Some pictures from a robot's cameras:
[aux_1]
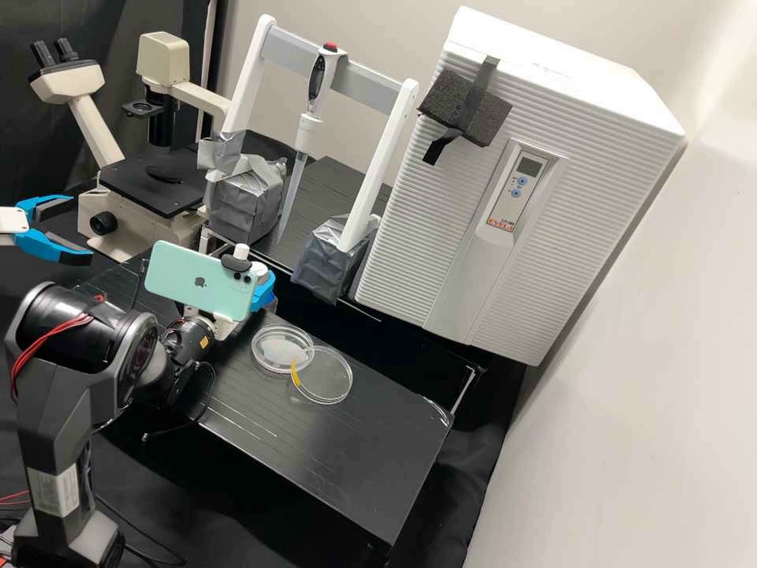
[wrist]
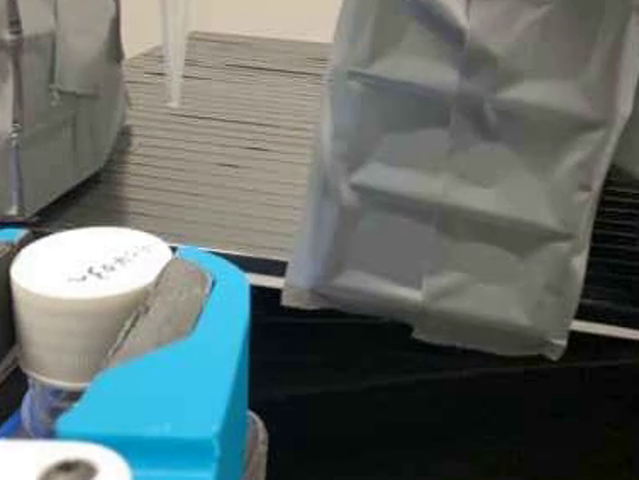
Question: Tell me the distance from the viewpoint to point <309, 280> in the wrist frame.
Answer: 25.4 centimetres

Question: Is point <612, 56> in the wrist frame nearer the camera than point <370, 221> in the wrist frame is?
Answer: yes

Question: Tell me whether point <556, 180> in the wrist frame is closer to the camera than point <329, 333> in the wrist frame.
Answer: yes

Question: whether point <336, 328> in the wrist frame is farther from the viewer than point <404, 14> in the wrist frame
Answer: yes

